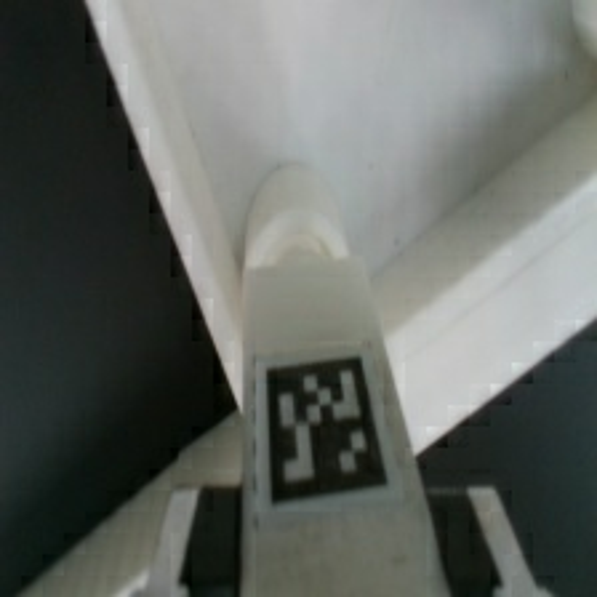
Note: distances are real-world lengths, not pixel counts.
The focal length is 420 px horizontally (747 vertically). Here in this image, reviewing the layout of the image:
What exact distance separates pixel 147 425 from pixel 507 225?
0.429 feet

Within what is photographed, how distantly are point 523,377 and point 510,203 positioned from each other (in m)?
0.053

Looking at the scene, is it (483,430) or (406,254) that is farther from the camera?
(483,430)

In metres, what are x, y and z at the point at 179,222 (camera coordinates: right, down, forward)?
(-0.033, -0.011, 0.114)

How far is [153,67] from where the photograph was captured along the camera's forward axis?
0.375 ft

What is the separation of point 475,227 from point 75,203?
13.0cm

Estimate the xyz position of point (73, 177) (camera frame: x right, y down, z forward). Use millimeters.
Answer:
(-74, -21, 136)

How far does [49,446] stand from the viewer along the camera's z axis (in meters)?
0.159

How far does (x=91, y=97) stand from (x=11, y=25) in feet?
0.080

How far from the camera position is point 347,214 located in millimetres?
145

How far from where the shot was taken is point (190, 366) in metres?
0.155

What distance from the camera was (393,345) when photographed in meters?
0.128

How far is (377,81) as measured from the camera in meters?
0.135

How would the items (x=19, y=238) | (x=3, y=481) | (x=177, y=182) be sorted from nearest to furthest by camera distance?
(x=177, y=182)
(x=19, y=238)
(x=3, y=481)

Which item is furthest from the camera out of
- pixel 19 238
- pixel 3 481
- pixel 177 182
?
pixel 3 481

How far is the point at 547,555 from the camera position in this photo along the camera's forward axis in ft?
0.628

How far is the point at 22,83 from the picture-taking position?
128mm

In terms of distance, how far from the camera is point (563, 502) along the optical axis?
18.4cm

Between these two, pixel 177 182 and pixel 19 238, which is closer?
pixel 177 182

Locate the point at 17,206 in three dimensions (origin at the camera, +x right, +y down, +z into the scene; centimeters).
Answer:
(-9.3, -1.6, 13.7)

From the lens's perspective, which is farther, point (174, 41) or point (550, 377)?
point (550, 377)

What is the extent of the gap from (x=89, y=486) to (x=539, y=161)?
0.175m

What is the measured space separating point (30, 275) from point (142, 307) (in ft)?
0.120
